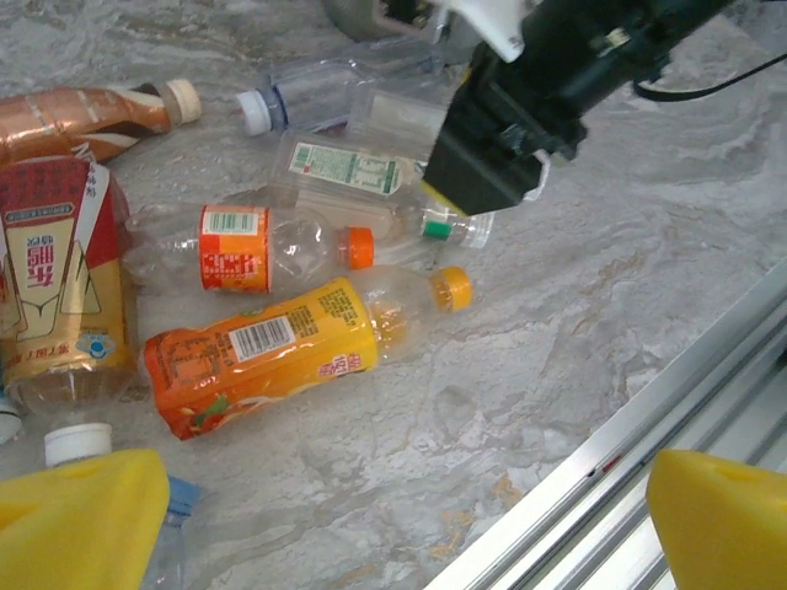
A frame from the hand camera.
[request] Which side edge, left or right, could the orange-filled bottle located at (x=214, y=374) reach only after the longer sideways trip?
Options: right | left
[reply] right
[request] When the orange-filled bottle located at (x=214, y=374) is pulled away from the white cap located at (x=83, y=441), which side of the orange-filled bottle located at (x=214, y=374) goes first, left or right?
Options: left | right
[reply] right
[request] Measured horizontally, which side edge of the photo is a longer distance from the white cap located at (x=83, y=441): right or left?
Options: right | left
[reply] right
